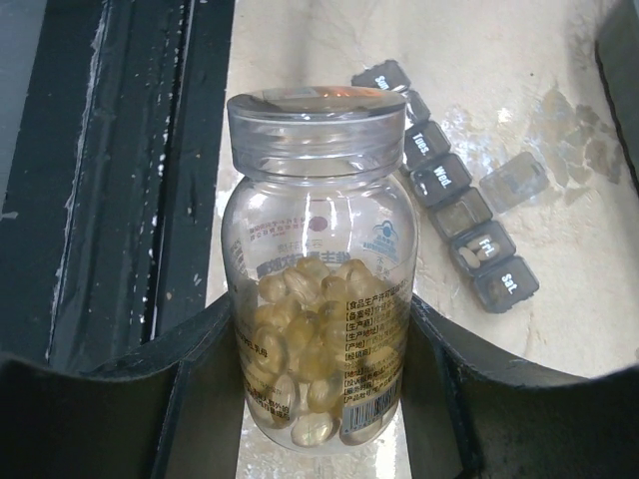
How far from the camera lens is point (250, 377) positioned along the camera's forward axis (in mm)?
108

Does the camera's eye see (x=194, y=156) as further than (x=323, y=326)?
Yes

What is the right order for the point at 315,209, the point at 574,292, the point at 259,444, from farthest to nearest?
1. the point at 574,292
2. the point at 259,444
3. the point at 315,209

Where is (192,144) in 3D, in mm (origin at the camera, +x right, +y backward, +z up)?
(-105, -304, 79)

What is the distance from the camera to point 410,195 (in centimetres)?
29.6

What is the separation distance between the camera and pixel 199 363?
8.4 centimetres

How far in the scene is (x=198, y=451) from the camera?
0.274ft

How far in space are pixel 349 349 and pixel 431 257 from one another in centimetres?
20.7

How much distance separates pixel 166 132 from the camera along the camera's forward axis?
0.993 feet

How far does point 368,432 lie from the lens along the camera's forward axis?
0.367ft

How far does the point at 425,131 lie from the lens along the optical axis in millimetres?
283

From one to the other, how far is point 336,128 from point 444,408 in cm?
5.9

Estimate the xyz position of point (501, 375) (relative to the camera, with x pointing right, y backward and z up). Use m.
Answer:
(0.030, -0.068, -0.023)

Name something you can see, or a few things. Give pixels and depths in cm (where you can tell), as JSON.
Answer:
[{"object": "clear pill bottle", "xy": [317, 289]}, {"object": "containers", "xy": [440, 180], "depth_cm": 27.6}, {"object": "clear lid", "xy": [317, 114]}]

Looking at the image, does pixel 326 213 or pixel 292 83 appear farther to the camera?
pixel 292 83

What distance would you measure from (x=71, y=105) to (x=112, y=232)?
10.7 cm

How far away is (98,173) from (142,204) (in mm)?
42

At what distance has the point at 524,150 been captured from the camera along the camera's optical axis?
0.307m
